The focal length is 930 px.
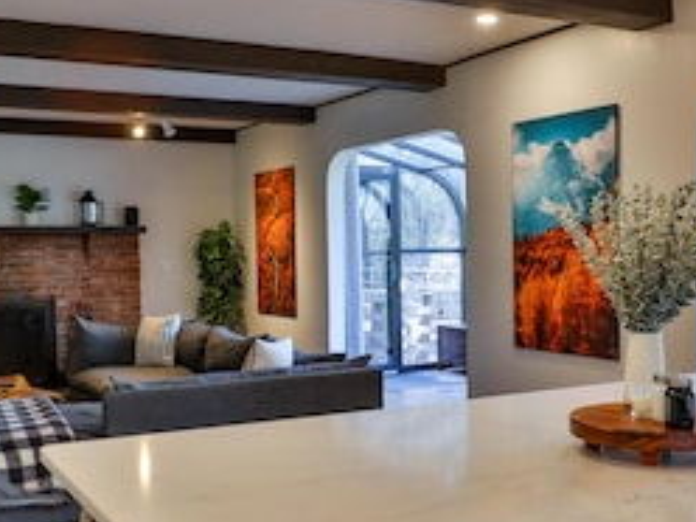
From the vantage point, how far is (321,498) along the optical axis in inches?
62.7

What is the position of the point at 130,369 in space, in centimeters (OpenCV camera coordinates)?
(-172, 87, 753)

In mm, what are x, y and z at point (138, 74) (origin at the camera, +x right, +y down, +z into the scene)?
(-1395, -1255, 6387)

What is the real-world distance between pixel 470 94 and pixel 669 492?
4542mm

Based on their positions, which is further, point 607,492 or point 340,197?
point 340,197

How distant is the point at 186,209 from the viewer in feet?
30.1

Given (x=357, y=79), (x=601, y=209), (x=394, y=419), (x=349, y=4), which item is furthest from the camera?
(x=357, y=79)

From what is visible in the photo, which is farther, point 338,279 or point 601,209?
point 338,279

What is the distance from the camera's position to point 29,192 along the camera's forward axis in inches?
332

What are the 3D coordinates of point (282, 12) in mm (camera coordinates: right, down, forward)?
(-327, -1266, 4794)

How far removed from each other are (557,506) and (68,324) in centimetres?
770

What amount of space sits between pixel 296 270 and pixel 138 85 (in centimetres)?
212

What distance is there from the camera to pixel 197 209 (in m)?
9.22

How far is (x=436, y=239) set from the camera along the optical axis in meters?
9.42

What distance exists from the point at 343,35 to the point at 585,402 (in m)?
3.34

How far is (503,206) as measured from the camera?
549 centimetres

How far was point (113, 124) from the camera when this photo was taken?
8.76 m

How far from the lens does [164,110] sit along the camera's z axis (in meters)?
7.23

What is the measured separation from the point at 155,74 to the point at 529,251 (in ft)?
9.36

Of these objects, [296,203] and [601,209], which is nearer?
[601,209]

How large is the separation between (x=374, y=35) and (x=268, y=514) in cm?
410

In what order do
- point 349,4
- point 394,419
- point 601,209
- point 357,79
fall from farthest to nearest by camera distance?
point 357,79 → point 349,4 → point 394,419 → point 601,209

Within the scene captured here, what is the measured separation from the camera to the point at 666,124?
14.4 feet
